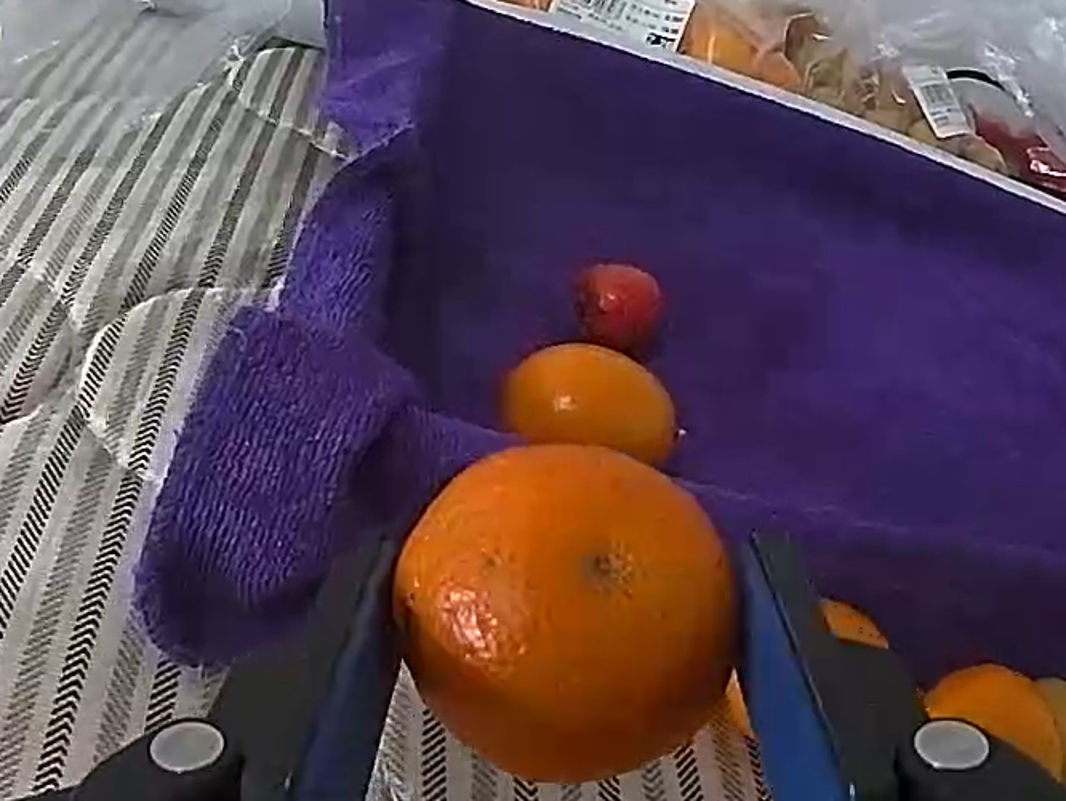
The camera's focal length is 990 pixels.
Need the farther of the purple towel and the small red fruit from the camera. the purple towel
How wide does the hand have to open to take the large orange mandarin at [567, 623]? about 3.9 centimetres
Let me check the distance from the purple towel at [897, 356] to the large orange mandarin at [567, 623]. about 22.0 centimetres
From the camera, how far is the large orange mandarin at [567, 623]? about 10.1 centimetres
